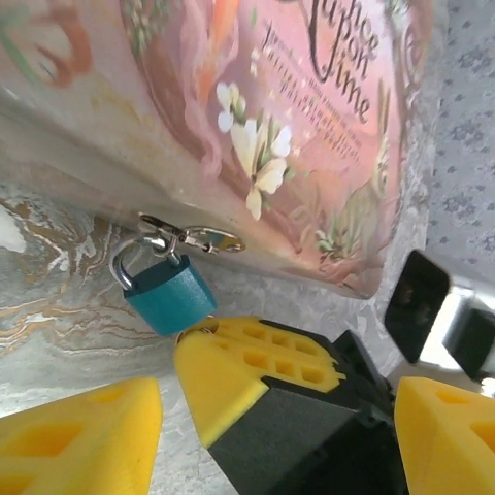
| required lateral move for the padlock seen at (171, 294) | Left. |
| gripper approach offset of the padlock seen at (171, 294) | 4.6cm. |
